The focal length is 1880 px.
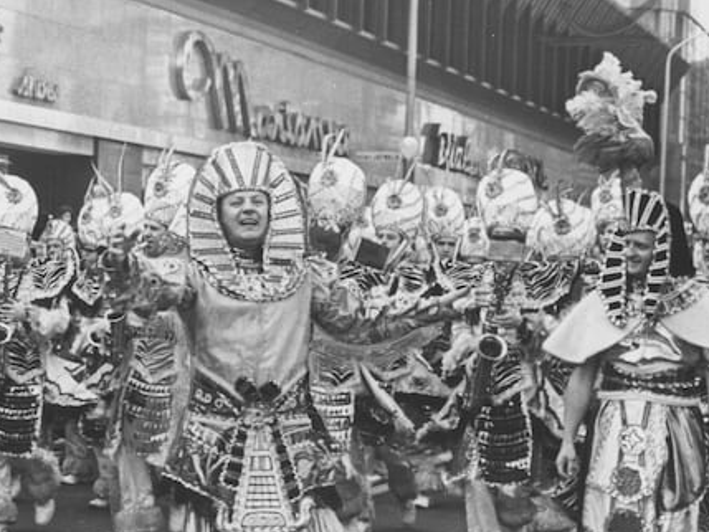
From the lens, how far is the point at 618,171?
8.03m

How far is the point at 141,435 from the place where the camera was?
7902 millimetres

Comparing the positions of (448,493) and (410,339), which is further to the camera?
(448,493)

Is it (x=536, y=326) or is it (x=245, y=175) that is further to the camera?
(x=536, y=326)

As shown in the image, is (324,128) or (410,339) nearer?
(410,339)

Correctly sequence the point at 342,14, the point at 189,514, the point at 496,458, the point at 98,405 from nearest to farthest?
the point at 189,514 < the point at 496,458 < the point at 98,405 < the point at 342,14

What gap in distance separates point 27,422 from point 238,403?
16.3 feet

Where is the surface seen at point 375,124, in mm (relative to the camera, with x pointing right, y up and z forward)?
(428, 2821, 37638)

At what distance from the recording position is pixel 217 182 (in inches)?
263

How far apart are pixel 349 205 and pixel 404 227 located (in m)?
1.13

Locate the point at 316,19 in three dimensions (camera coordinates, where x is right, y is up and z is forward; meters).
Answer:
(-0.66, 4.32, 32.91)

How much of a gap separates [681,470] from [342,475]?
1.49m

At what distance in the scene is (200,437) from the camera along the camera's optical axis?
662 centimetres

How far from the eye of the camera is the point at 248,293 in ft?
21.7

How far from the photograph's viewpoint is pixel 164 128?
27.6 metres

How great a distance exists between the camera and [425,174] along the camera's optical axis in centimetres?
3861

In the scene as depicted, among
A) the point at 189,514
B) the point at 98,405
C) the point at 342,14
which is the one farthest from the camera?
the point at 342,14

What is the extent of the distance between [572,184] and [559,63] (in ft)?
125

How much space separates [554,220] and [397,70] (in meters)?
27.0

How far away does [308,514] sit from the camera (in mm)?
6586

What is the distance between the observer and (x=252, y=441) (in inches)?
260

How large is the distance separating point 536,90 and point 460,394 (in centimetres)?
3826

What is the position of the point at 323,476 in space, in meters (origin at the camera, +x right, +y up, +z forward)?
(-0.11, -0.75, 6.69)
